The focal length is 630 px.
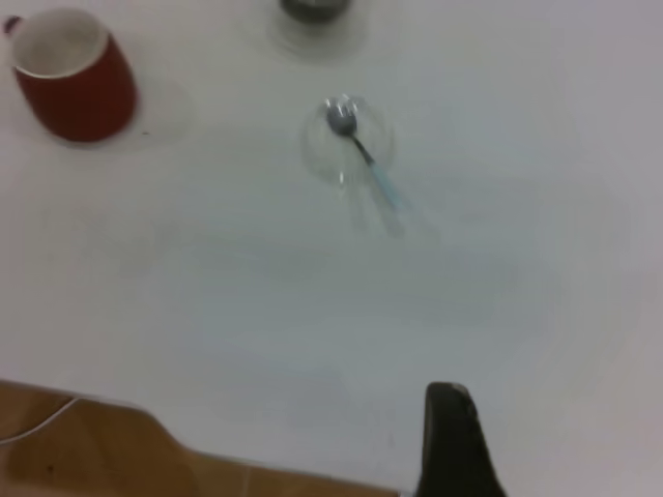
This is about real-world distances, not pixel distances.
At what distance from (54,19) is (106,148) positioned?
0.11 meters

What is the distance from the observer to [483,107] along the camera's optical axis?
0.61 metres

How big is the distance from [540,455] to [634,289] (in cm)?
16.6

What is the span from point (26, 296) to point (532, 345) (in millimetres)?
414

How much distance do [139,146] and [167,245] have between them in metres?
0.11

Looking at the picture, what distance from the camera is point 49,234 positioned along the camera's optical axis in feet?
1.78

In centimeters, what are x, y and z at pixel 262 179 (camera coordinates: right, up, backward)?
(-5.7, 6.8, -57.0)

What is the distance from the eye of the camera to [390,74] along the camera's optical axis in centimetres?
62.0

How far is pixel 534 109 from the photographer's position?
606 mm

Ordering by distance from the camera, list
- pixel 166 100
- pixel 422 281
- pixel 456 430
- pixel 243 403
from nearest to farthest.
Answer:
pixel 456 430 → pixel 243 403 → pixel 422 281 → pixel 166 100

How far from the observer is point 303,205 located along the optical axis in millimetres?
560

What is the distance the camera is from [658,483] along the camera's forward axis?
0.47 meters

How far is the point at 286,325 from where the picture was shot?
51.4 centimetres

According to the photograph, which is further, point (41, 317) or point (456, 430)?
point (41, 317)

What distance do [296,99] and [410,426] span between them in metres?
0.32

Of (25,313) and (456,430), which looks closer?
(456,430)

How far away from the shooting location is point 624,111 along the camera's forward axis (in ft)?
1.99

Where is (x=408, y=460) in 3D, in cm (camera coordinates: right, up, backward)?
(6.2, -15.4, -47.3)

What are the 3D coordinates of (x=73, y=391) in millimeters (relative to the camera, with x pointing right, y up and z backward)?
(-194, -106, -489)

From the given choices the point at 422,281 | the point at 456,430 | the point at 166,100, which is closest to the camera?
the point at 456,430

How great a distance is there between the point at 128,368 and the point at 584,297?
1.232 feet

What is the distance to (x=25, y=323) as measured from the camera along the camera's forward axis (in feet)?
1.68

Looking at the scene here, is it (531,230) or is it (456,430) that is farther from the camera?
(531,230)
